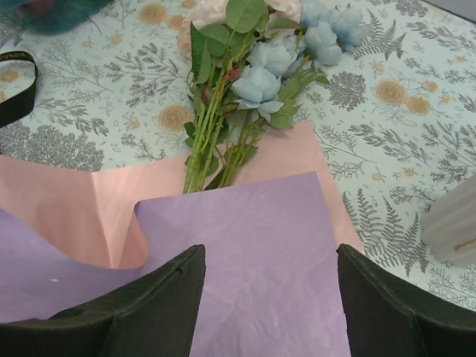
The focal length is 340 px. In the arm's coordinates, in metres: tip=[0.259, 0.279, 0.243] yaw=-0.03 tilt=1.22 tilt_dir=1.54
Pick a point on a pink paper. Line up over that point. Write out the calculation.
Pink paper: at (80, 209)
Where the gripper would land: (271, 298)
Gap right in the image ≈ -0.217 m
Gap up in the image ≈ 0.097 m
Image right, in the arm's axes = (cos(yaw), sin(yaw)) = (cos(-0.03), sin(-0.03)) = (1.000, -0.030)
Image up, in the arm's axes = (-sin(yaw), cos(yaw)) = (0.030, 1.000)
Move = gap right · image right + gap up · image up = -0.217 · (1.000, -0.030) + 0.097 · (0.030, 1.000) = (-0.214, 0.104) m
Goal = tip + move = (0.259, 0.279) + (-0.214, 0.104) = (0.045, 0.383) m
Distance to move = √((-0.214)² + 0.104²) = 0.238 m
Lined up to begin with (within 0.02 m)? 0.238 ≥ 0.02, so no
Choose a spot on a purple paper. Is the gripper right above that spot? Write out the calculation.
Purple paper: at (270, 350)
Where the gripper would land: (271, 298)
Gap right in the image ≈ 0.000 m
Gap up in the image ≈ -0.051 m
Image right, in the arm's axes = (cos(yaw), sin(yaw)) = (cos(-0.03), sin(-0.03)) = (1.000, -0.030)
Image up, in the arm's axes = (-sin(yaw), cos(yaw)) = (0.030, 1.000)
Move = gap right · image right + gap up · image up = 0.000 · (1.000, -0.030) + (-0.051) · (0.030, 1.000) = (-0.002, -0.051) m
Goal = tip + move = (0.259, 0.279) + (-0.002, -0.051) = (0.257, 0.228) m
Distance to move = √((-0.002)² + (-0.051)²) = 0.051 m
Lined up (within 0.02 m)? 0.051 ≥ 0.02, so no
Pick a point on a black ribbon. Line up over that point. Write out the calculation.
Black ribbon: at (15, 107)
Where the gripper would land: (271, 298)
Gap right in the image ≈ -0.322 m
Gap up in the image ≈ 0.230 m
Image right, in the arm's axes = (cos(yaw), sin(yaw)) = (cos(-0.03), sin(-0.03)) = (1.000, -0.030)
Image up, in the arm's axes = (-sin(yaw), cos(yaw)) = (0.030, 1.000)
Move = gap right · image right + gap up · image up = -0.322 · (1.000, -0.030) + 0.230 · (0.030, 1.000) = (-0.315, 0.240) m
Goal = tip + move = (0.259, 0.279) + (-0.315, 0.240) = (-0.056, 0.519) m
Distance to move = √((-0.315)² + 0.240²) = 0.396 m
Lined up to begin with (within 0.02 m)? 0.396 ≥ 0.02, so no
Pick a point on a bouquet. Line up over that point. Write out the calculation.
Bouquet: at (257, 51)
Where the gripper would land: (271, 298)
Gap right in the image ≈ -0.016 m
Gap up in the image ≈ 0.271 m
Image right, in the arm's axes = (cos(yaw), sin(yaw)) = (cos(-0.03), sin(-0.03)) = (1.000, -0.030)
Image up, in the arm's axes = (-sin(yaw), cos(yaw)) = (0.030, 1.000)
Move = gap right · image right + gap up · image up = -0.016 · (1.000, -0.030) + 0.271 · (0.030, 1.000) = (-0.008, 0.271) m
Goal = tip + move = (0.259, 0.279) + (-0.008, 0.271) = (0.251, 0.550) m
Distance to move = √((-0.008)² + 0.271²) = 0.271 m
Lined up to begin with (within 0.02 m)? 0.271 ≥ 0.02, so no
